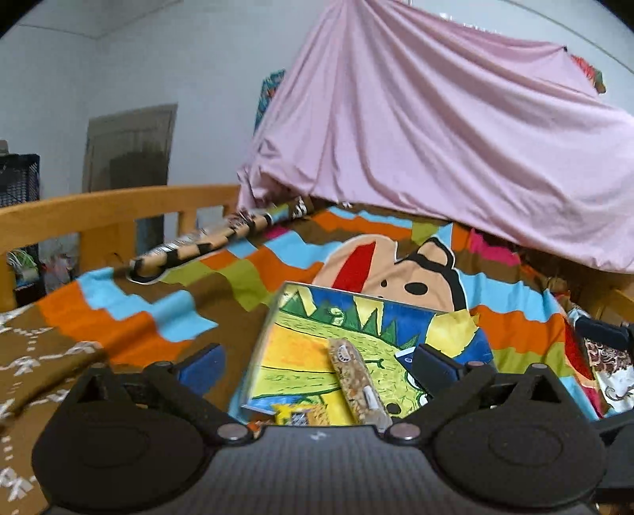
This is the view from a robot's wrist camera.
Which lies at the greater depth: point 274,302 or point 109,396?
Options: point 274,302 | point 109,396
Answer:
point 274,302
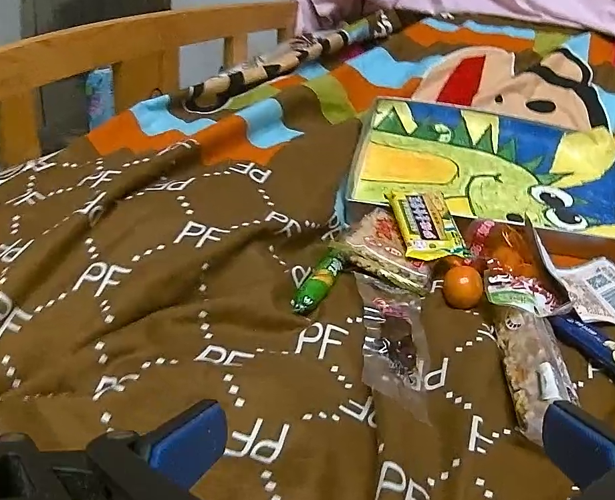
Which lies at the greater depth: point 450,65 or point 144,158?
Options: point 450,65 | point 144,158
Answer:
point 450,65
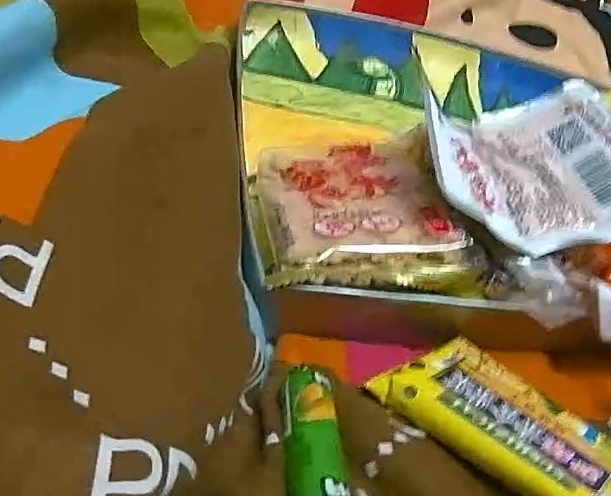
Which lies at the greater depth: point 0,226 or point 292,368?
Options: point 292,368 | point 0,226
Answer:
point 292,368
